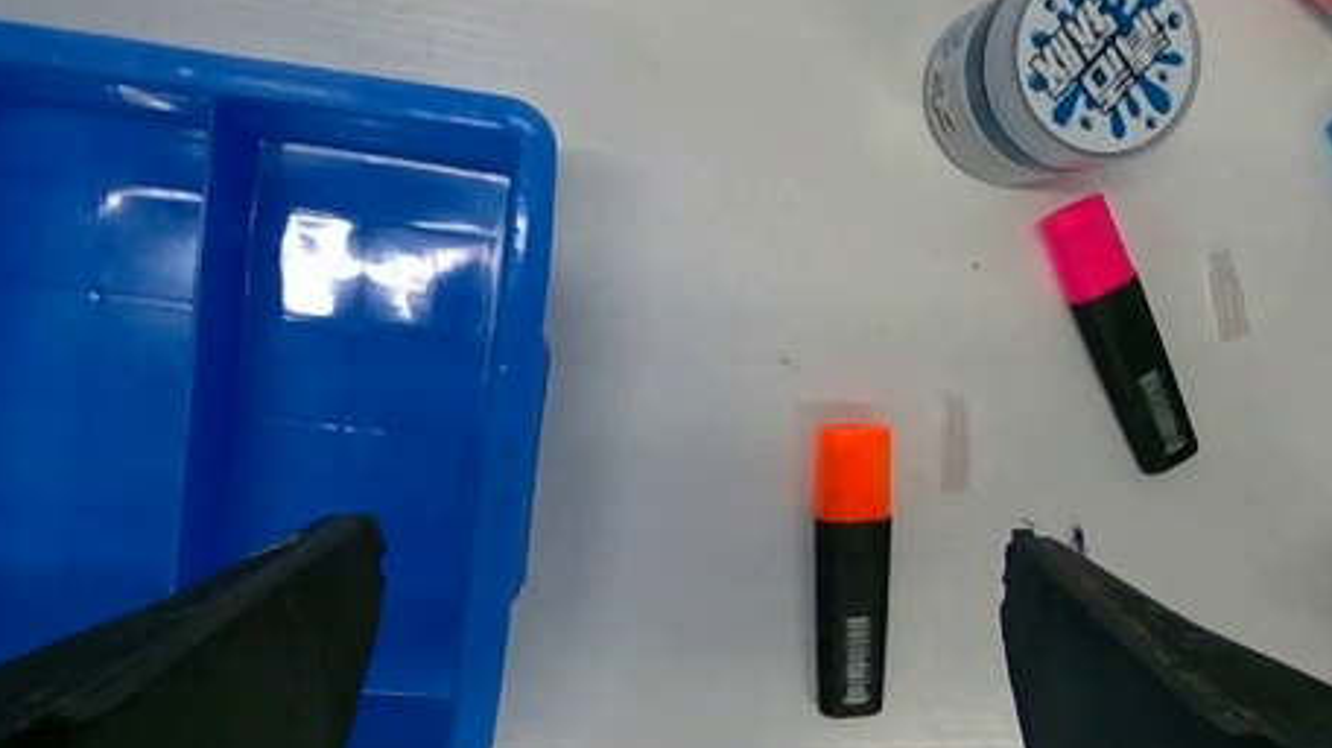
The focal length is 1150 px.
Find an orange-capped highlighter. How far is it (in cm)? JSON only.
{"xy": [851, 448], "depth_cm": 39.8}
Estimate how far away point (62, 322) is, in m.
0.35
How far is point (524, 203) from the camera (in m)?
0.30
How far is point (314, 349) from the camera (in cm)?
37.2
